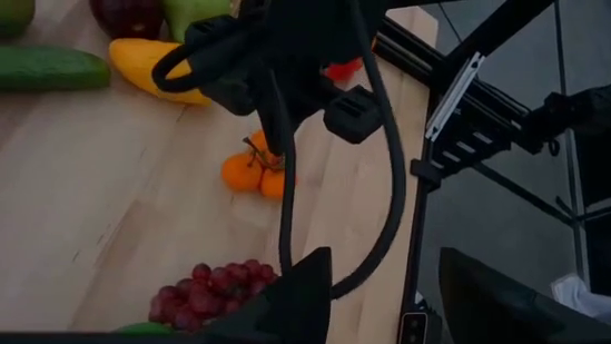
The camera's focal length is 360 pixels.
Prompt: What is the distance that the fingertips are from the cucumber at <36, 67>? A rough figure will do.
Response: 39 cm

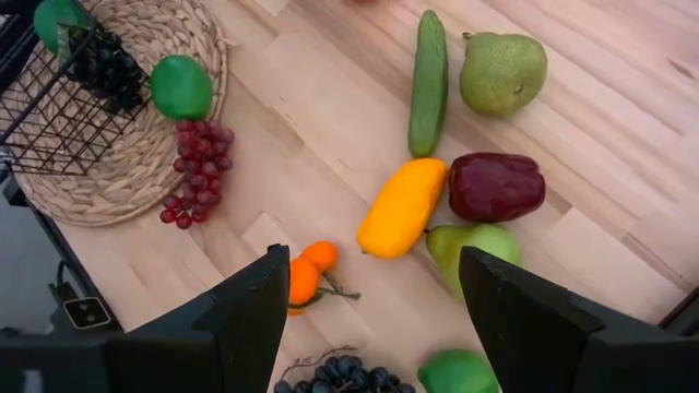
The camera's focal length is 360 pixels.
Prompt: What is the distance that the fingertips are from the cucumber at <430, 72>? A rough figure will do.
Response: 31 cm

